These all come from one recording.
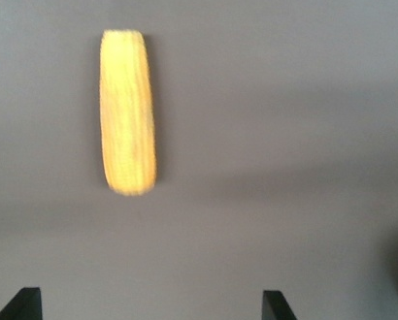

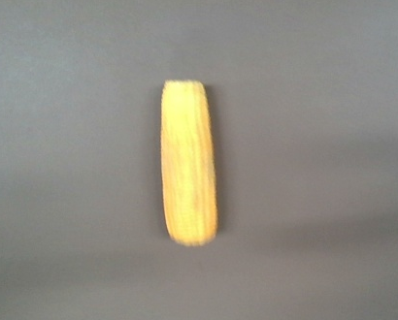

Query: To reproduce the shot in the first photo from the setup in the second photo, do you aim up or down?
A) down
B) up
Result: A) down
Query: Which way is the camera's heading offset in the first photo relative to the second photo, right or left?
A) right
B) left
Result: A) right
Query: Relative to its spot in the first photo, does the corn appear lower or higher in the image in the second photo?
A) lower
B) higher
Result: A) lower
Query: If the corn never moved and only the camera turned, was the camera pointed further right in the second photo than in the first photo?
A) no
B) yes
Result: A) no
